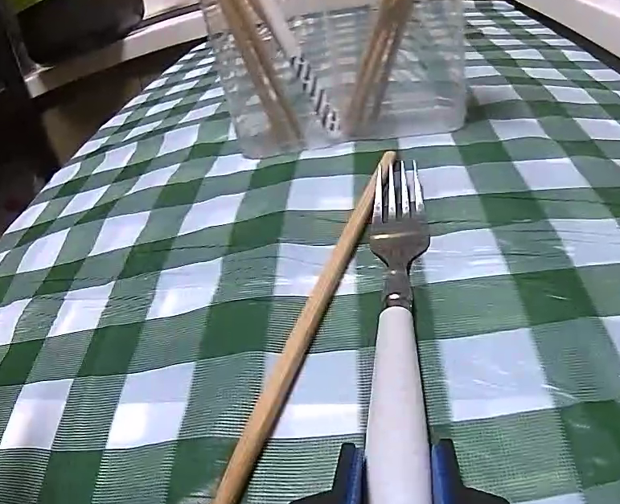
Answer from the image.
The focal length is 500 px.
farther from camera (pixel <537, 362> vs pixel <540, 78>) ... pixel <540, 78>
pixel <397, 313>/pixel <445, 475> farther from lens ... pixel <397, 313>
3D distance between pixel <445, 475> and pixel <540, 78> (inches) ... 14
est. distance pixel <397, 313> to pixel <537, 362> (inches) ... 2
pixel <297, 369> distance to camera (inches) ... 6
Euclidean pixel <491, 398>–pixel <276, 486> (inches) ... 3
